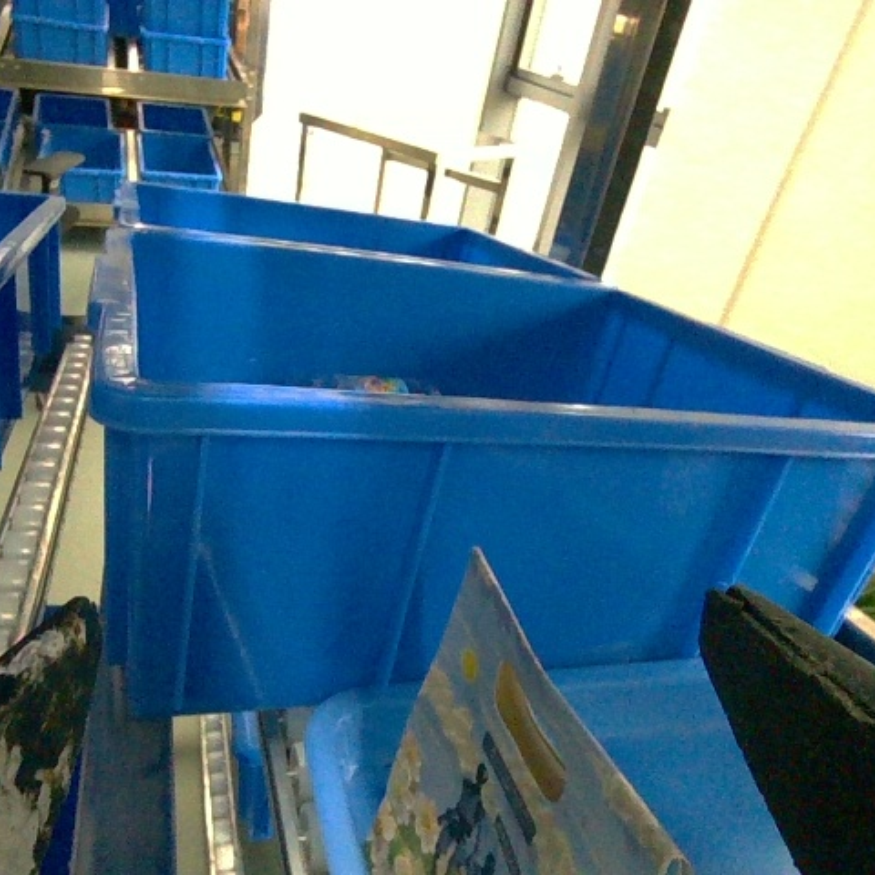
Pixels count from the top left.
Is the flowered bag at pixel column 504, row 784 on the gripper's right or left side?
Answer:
Right!
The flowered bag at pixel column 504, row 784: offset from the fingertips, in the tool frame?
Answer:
Right by 41 mm / down by 138 mm / forward by 71 mm.
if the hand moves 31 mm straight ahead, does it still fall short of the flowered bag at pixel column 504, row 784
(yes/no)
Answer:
Yes.
